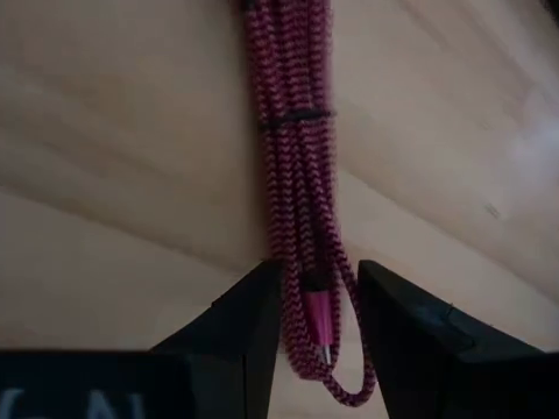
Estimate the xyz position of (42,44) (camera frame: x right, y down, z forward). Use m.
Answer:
(-0.055, -0.038, 0.088)

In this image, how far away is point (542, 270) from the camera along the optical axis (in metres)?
0.223

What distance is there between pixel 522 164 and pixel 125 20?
7.84 inches

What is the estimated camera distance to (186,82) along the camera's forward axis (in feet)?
0.347

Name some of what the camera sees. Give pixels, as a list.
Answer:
- maroon cable (297, 175)

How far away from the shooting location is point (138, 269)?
10.5 centimetres

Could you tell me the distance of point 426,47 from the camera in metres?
0.152

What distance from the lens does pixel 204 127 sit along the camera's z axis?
0.110 meters

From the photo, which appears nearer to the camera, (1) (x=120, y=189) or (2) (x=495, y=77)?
(1) (x=120, y=189)

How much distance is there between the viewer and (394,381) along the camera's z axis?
0.078 meters

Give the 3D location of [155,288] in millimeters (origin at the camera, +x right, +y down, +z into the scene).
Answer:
(-35, 23, 108)

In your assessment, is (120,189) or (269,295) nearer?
(269,295)

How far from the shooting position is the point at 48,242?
0.094m

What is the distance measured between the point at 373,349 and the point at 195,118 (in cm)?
7.8

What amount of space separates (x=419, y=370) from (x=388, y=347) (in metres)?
0.014

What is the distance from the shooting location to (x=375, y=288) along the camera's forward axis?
0.286 feet

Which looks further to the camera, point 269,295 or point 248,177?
point 248,177

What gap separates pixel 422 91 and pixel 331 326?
101mm
